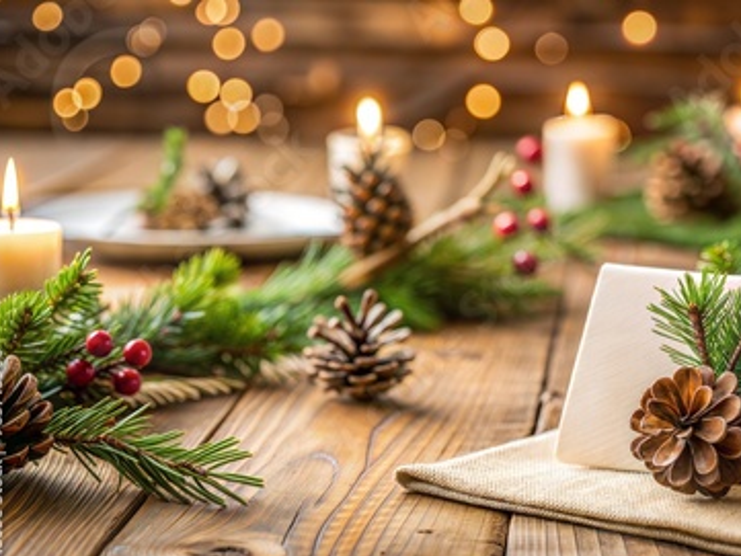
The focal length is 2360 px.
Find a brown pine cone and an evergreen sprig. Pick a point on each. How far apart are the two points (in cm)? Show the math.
Brown pine cone: pixel (696, 431), depth ≈ 80.7 cm
Evergreen sprig: pixel (150, 454), depth ≈ 83.1 cm
Offset in the image plane ≈ 19.0 cm
Depth offset = 83.1 - 80.7 = 2.4 cm
Distance = √(offset in the image plane² + depth offset²) = √(19.0² + 2.4²) = 19.2 cm
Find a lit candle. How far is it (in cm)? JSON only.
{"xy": [577, 152], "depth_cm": 141.5}
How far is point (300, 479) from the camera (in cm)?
86.6
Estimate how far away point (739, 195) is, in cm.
137.5
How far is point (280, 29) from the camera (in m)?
1.93
